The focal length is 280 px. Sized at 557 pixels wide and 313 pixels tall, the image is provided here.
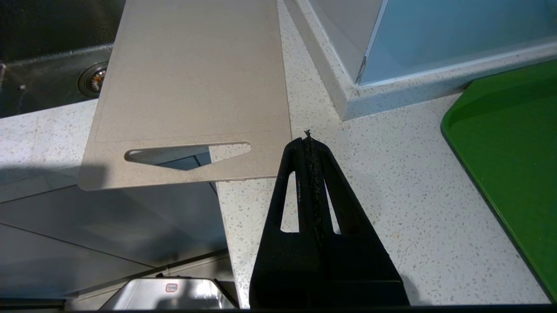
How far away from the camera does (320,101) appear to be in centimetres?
37.5

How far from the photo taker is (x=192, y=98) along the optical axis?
1.234 feet

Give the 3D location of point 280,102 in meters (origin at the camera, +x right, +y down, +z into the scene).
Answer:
(0.002, -0.074, 0.372)

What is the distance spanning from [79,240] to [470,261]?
2.208ft

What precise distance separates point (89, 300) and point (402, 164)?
1212mm

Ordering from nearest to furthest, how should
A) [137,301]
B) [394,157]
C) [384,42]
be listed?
[384,42], [394,157], [137,301]

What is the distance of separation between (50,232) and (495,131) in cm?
72.2

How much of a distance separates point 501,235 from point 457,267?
0.220 feet

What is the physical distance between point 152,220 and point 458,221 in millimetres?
536

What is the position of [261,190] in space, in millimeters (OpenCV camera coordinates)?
(-19, 36, 317)

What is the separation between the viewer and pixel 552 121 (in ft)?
1.19

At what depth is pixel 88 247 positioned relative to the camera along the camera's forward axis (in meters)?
0.62

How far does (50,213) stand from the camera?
0.43m

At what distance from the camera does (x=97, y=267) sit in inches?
30.80

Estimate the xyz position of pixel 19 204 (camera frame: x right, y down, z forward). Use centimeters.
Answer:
(-35.5, 6.2, 38.3)

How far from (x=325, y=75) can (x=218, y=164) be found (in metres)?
0.18

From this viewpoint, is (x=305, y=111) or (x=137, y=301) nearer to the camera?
(x=305, y=111)

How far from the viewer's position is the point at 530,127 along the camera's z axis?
0.36 metres

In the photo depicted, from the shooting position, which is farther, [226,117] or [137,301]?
[137,301]

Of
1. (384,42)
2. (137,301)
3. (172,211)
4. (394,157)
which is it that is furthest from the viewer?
(137,301)

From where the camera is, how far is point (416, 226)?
301mm

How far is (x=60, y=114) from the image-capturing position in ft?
1.21

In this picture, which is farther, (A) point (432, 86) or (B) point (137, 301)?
(B) point (137, 301)
